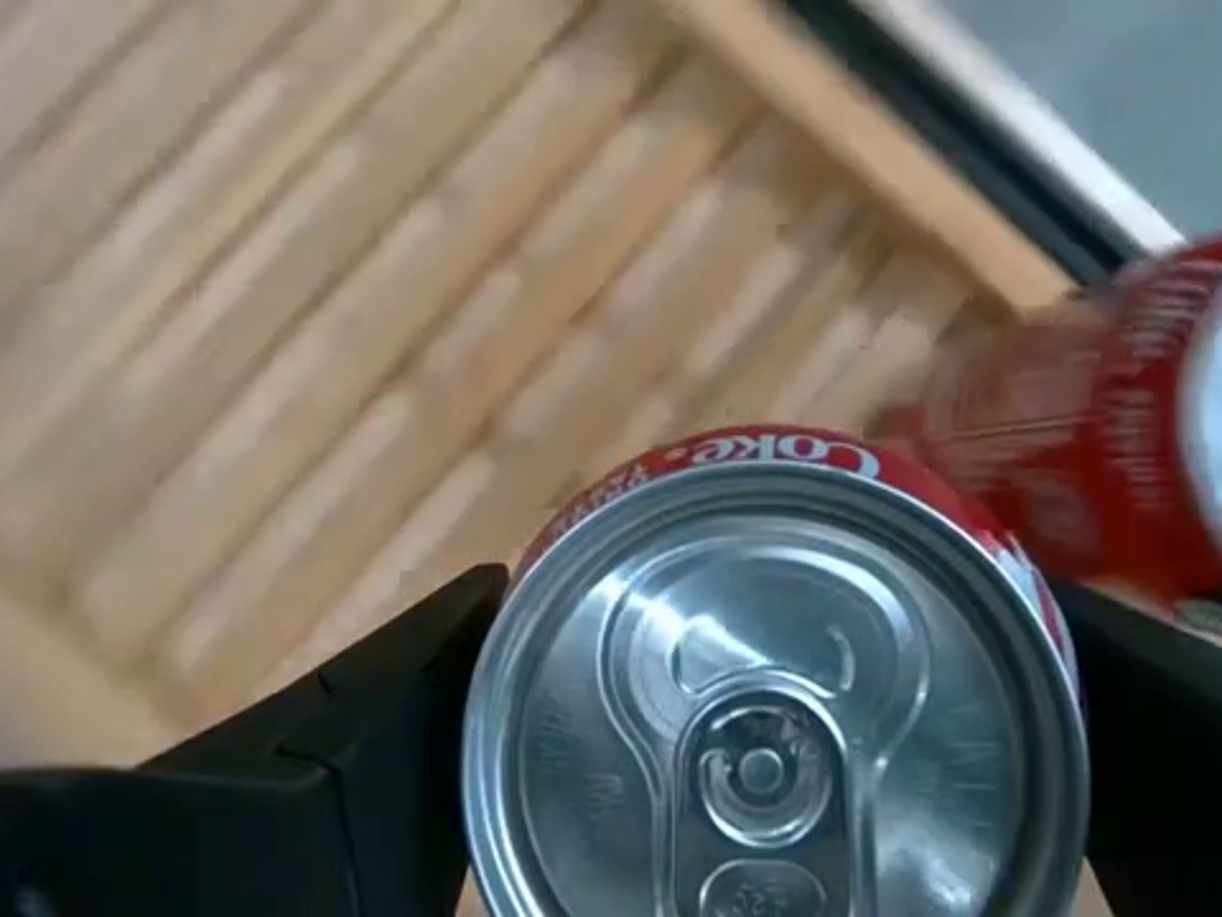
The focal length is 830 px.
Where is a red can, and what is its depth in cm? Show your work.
Pixel: (780, 676)
Edges: (477, 671), (1075, 671)
Apparent size = 1075 - 477 = 598 px
True size ~ 5.6 cm
Distance from the camera = focal length * true size / apparent size = 830 * 5.6 / 598 = 7.8 cm
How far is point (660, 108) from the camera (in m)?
0.23
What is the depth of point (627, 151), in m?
0.23
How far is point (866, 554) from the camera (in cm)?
7.8
